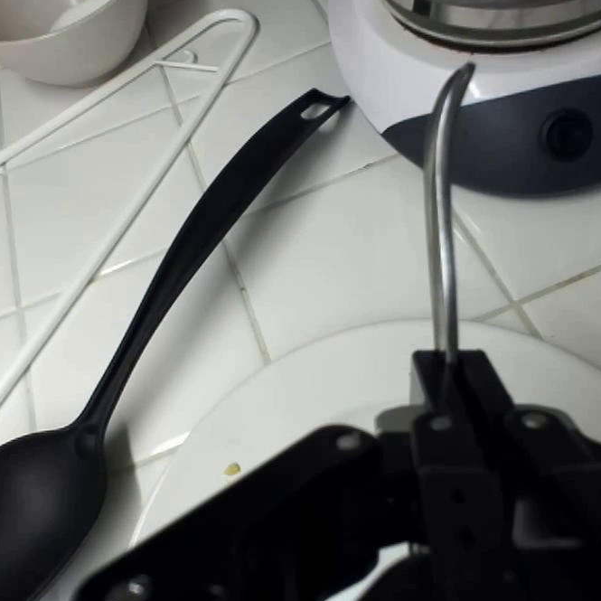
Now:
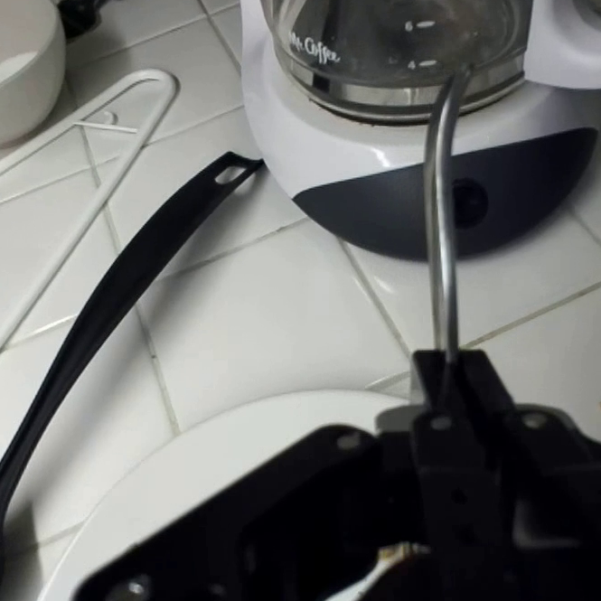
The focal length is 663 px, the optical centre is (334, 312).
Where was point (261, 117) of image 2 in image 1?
[350, 49]
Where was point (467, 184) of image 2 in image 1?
[571, 115]
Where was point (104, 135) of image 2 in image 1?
[184, 74]
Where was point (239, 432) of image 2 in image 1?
[335, 360]
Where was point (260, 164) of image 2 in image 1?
[346, 100]
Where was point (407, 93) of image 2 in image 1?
[514, 15]
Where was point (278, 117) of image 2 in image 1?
[371, 47]
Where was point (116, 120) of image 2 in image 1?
[196, 60]
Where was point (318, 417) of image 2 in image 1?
[416, 346]
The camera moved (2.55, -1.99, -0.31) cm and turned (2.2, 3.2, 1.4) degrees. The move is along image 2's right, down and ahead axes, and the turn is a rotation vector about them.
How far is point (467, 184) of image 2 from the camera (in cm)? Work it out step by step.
In image 1: (571, 115)
Lens distortion: small
Without the rotation = (571, 115) rotated by (-2.2, -3.2, -1.4) degrees = (523, 141)
Parallax in x = 523 - 467 = 56 px
Pixels from centre = 523 - 334 = 189 px
Depth = (focal length * move right - pixels from centre * move ahead) / parallax = (663 * 2.55 - 189 * (-0.31)) / 56 = (1690.65 - (-58.59)) / 56 = 1749.24 / 56 = 31.2 cm
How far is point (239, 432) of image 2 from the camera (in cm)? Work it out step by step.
In image 1: (335, 360)
Lens distortion: small
Without the rotation = (335, 360) rotated by (-2.2, -3.2, -1.4) degrees = (299, 386)
Parallax in x = 299 - 239 = 60 px
Pixels from centre = 299 - 334 = -35 px
Depth = (focal length * move right - pixels from centre * move ahead) / parallax = (663 * 2.55 - (-35) * (-0.31)) / 60 = (1690.65 - 10.85) / 60 = 1679.8 / 60 = 28.0 cm
